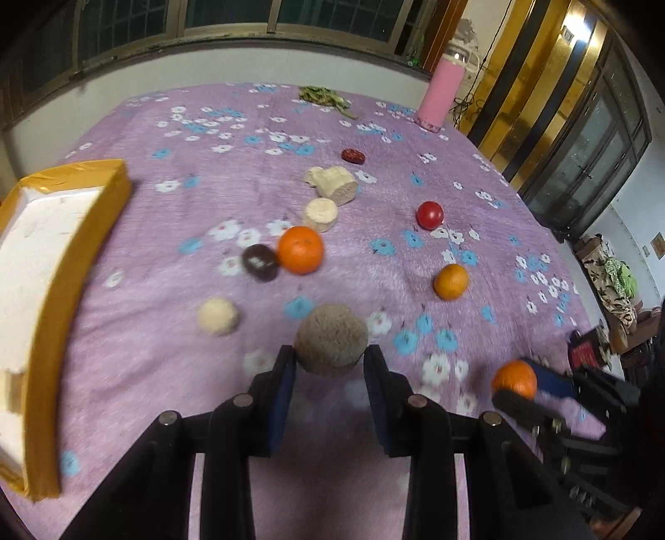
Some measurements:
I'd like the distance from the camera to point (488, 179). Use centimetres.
39.9cm

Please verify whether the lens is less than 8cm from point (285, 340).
no

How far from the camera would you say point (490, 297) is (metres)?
0.222m

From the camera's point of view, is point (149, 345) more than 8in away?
no

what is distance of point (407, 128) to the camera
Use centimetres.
43.7cm

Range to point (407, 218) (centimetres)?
25.4cm

